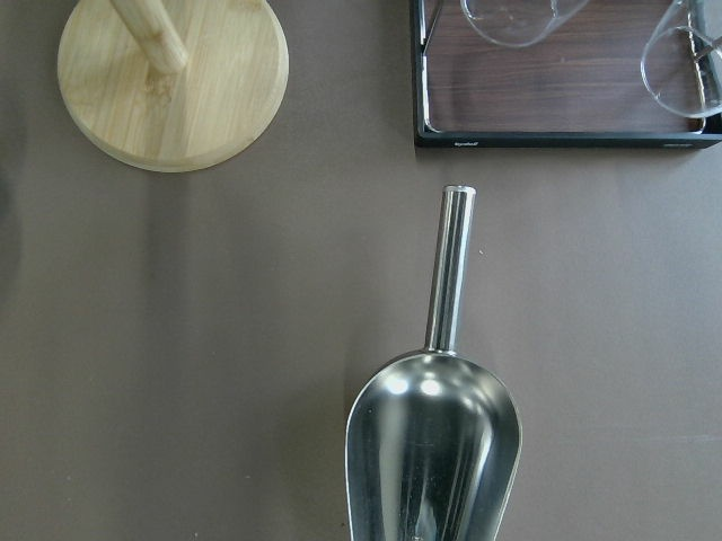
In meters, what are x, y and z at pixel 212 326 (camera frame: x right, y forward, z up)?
(-0.094, 0.328, -0.036)

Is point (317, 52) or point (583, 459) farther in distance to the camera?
point (317, 52)

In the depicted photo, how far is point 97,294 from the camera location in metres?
0.33

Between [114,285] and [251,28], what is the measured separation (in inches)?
7.51

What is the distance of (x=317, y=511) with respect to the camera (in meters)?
0.32

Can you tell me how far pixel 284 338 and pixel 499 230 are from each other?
0.16m

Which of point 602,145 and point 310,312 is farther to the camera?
point 602,145

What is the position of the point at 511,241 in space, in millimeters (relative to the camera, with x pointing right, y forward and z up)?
(99, 347, 18)

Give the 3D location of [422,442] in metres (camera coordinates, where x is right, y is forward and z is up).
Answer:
(0.034, 0.297, -0.099)

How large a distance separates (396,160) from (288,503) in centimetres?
22.8

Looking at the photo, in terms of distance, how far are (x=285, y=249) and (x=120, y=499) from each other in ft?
0.59

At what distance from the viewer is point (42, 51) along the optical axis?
350 mm

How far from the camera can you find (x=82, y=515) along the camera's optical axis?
1.009ft

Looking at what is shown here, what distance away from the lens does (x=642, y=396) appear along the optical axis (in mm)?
335

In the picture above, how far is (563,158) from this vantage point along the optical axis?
358mm

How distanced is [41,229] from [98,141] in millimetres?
67

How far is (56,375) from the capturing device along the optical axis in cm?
31.9

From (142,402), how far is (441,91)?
0.28 metres

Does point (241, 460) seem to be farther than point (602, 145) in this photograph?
No

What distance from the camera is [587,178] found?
1.168 ft

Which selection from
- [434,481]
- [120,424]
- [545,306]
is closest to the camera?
[434,481]

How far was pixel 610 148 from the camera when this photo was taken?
0.36 m

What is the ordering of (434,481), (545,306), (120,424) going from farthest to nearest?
(545,306) → (120,424) → (434,481)
